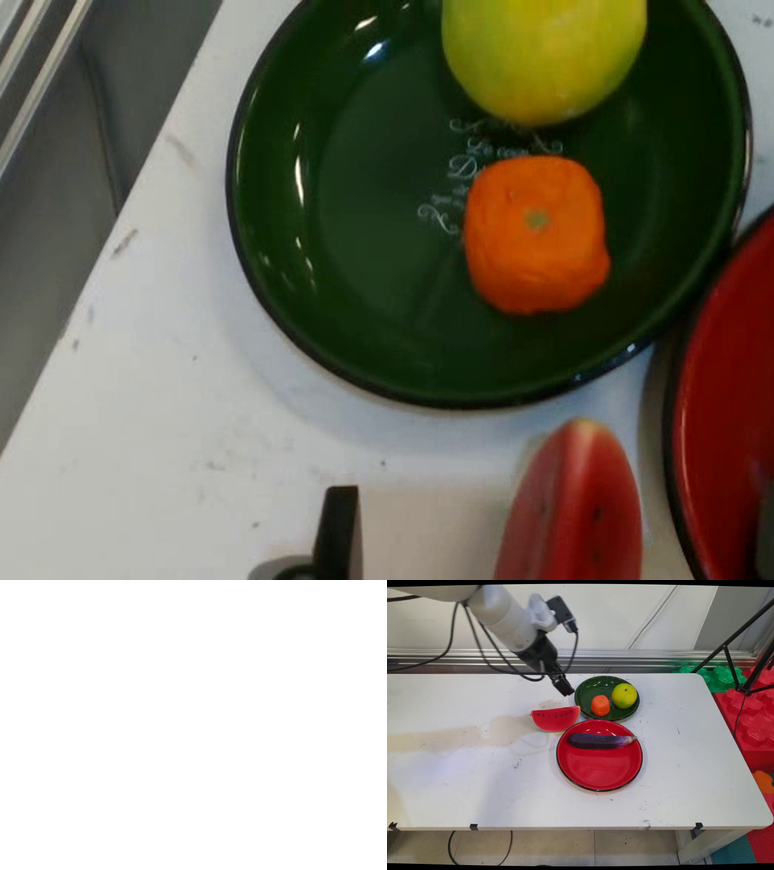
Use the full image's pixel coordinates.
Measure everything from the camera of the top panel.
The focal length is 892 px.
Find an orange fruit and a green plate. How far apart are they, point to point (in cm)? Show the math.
Orange fruit: at (538, 236), depth ≈ 34.9 cm
Green plate: at (348, 194), depth ≈ 42.3 cm
Gap in the image plane ≈ 8.3 cm
Depth gap = 42.3 − 34.9 = 7.4 cm
Total distance = √(gap in the image plane² + depth gap²) = √(8.3² + 7.4²) = 11.1 cm
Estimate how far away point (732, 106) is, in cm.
36.1
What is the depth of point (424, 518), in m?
0.385
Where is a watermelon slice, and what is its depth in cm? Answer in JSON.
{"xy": [569, 505], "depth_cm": 28.9}
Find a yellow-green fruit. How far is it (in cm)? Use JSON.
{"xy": [542, 51], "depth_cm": 34.6}
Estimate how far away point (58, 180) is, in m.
0.682
